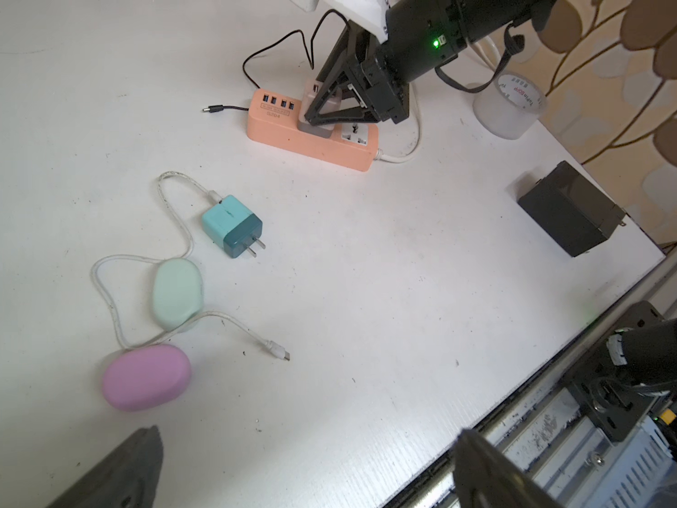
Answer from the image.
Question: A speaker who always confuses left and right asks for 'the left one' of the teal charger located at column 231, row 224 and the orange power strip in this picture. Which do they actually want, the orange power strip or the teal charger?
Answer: The orange power strip

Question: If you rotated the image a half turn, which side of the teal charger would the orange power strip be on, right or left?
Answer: Left

